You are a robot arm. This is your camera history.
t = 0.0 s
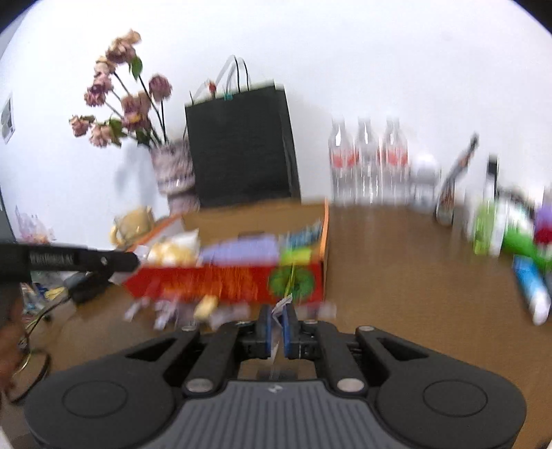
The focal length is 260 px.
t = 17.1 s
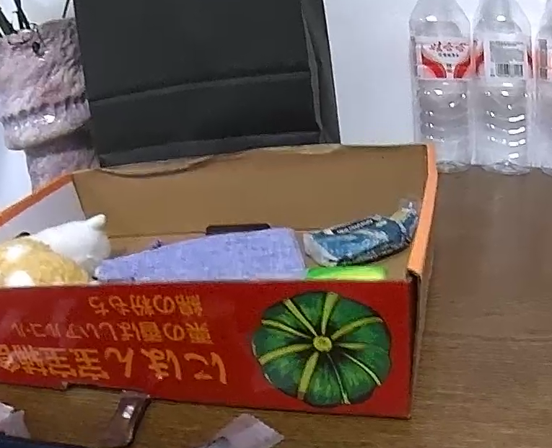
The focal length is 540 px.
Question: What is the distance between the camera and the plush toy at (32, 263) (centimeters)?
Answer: 32.9

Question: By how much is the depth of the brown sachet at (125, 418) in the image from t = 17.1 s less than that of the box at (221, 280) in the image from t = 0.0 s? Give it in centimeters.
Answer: 8.1

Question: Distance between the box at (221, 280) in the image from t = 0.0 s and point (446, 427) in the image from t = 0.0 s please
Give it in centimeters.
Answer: 30.8

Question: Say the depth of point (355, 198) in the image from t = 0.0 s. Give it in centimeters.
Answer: 65.1

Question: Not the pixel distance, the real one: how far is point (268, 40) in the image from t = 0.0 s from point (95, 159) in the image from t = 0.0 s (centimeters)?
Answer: 83.5

